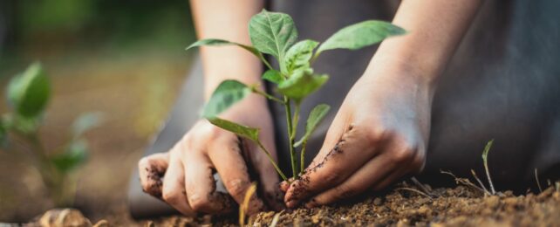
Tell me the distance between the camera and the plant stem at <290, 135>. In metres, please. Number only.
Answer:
0.685
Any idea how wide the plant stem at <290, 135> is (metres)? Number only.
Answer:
0.005
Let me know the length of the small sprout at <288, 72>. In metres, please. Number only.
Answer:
0.150
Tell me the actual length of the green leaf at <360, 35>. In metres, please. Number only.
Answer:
0.060
